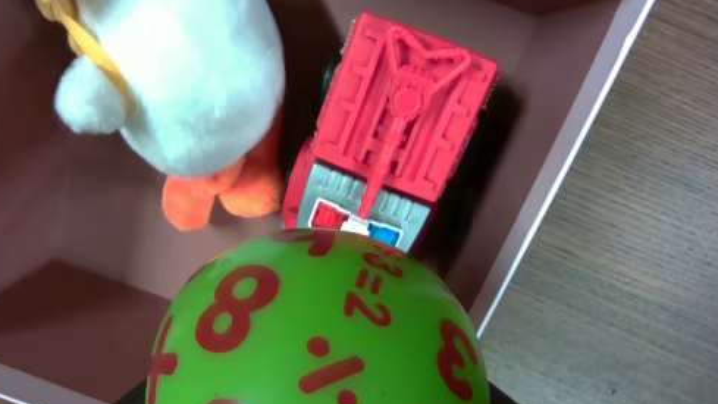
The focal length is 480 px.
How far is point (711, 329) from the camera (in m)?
0.227
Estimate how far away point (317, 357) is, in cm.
6.4
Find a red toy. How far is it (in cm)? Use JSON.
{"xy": [411, 83], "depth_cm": 13.6}
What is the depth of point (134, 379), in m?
0.197
